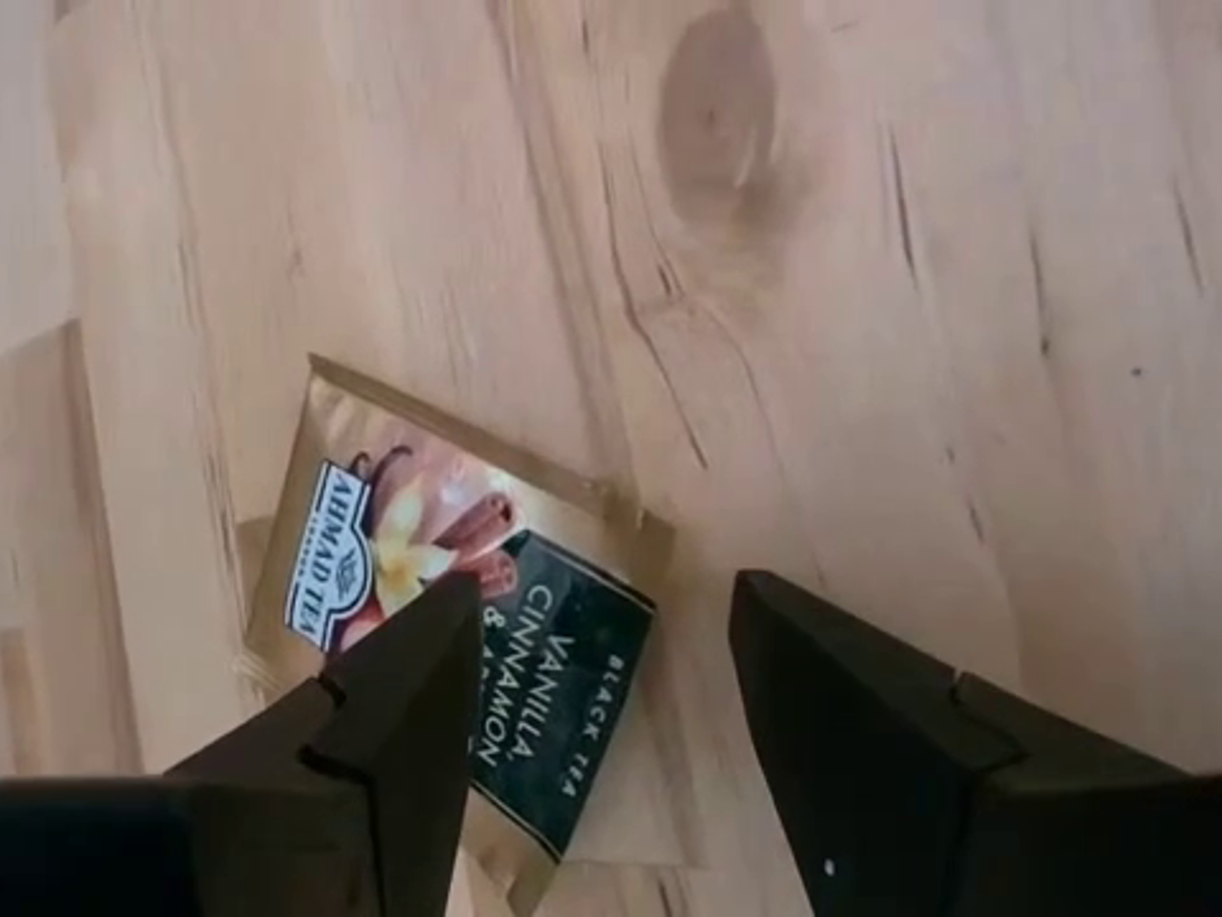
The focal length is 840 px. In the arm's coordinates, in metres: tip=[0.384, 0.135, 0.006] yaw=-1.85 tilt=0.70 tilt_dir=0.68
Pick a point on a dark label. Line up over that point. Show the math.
Dark label: at (558, 668)
Spot straight below the gripper: (659, 596)
Offset right in the image: about -0.014 m
Offset up in the image: about -0.011 m
Image right, in the arm's axes = (cos(yaw), sin(yaw)) = (cos(-1.85), sin(-1.85)) = (-0.276, -0.961)
Image up, in the arm's axes = (-sin(yaw), cos(yaw)) = (0.961, -0.276)
Move = offset right * image right + offset up * image up = -0.014 * (-0.276, -0.961) + (-0.011) * (0.961, -0.276) = (-0.007, 0.016) m
Target = tip + move = (0.384, 0.135) + (-0.007, 0.016) = (0.377, 0.151) m
Distance to move = sqrt((-0.007)^2 + 0.016^2) = 0.017 m
Lined up to begin with (within 0.02 m)? 0.017 < 0.02, so yes
